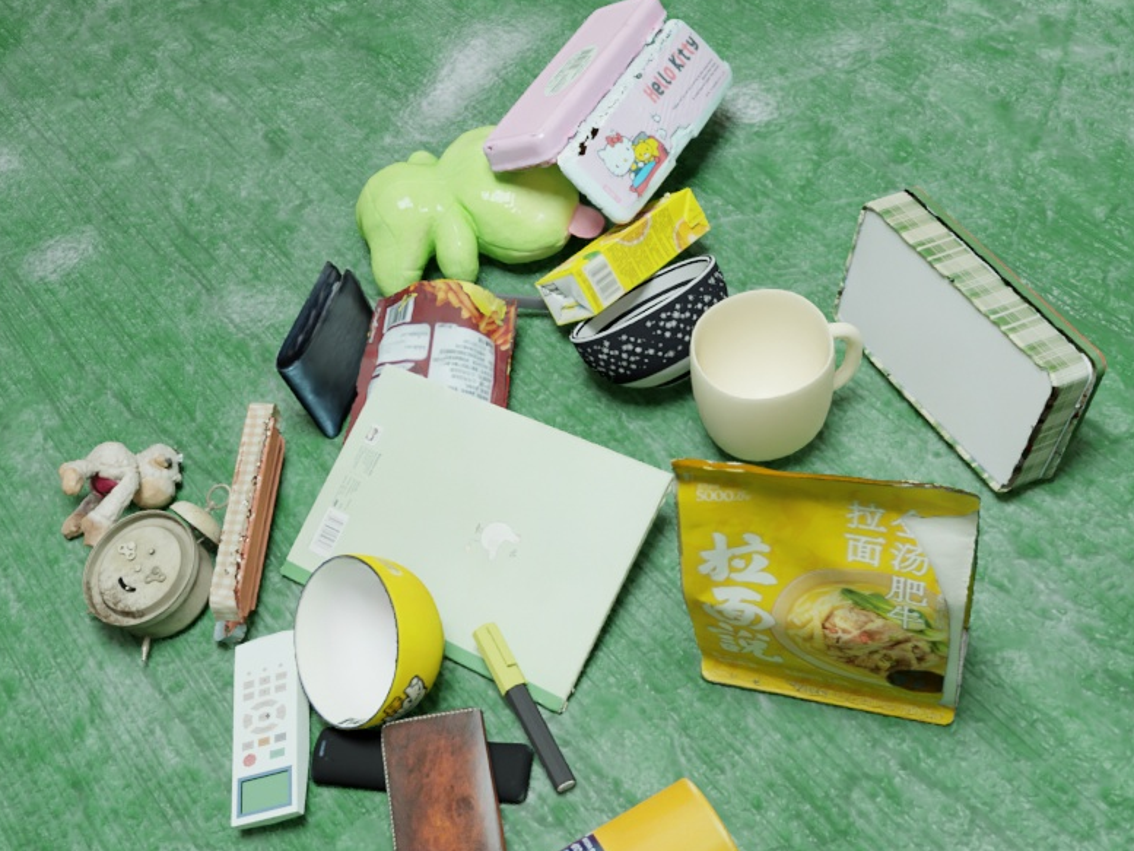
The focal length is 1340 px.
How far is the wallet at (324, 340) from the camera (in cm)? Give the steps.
Edges: (356, 277), (302, 406)
Actual size across the view ≈ 11.1 cm
Size in the image = √((356 - 302)² + (406 - 277)²) = 140 px
Depth = focal length · actual size / size in the image = 1340 · 11.1 / 140 = 106.2 cm
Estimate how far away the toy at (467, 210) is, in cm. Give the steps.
Edges: (368, 251), (576, 189)
Actual size across the view ≈ 18.0 cm
Size in the image = √((576 - 368)² + (251 - 189)²) = 217 px
Depth = focal length · actual size / size in the image = 1340 · 18.0 / 217 = 111.2 cm
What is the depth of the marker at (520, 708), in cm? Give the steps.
Edges: (482, 625), (566, 793)
Actual size across the view ≈ 12.5 cm
Size in the image = √((566 - 482)² + (793 - 625)²) = 188 px
Depth = focal length · actual size / size in the image = 1340 · 12.5 / 188 = 89.1 cm
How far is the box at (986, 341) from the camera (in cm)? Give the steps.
Edges: (854, 234), (1073, 435)
Actual size across the view ≈ 20.3 cm
Size in the image = √((1073 - 854)² + (435 - 234)²) = 297 px
Depth = focal length · actual size / size in the image = 1340 · 20.3 / 297 = 91.6 cm
